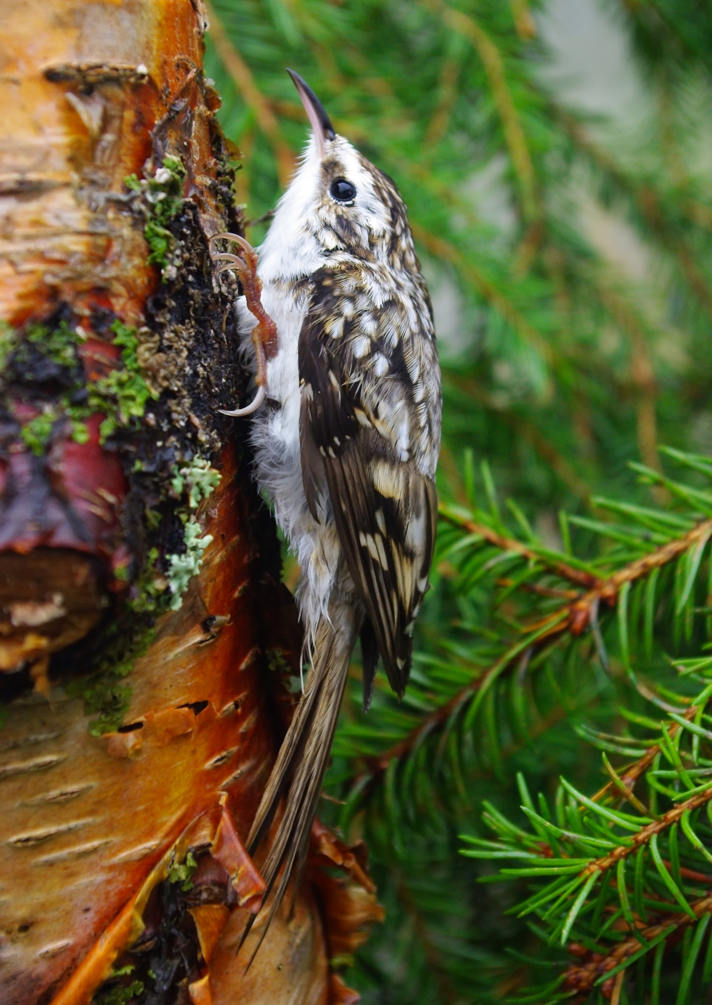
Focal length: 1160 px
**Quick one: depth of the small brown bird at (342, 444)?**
15.1 centimetres

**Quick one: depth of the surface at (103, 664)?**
11.0 centimetres

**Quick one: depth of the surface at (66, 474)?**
10.5 centimetres

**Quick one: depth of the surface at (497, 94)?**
19.7 centimetres

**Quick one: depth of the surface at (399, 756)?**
15.2 centimetres

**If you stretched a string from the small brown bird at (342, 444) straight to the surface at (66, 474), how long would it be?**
5.3 centimetres

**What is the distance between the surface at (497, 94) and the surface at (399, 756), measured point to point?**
11.3 centimetres

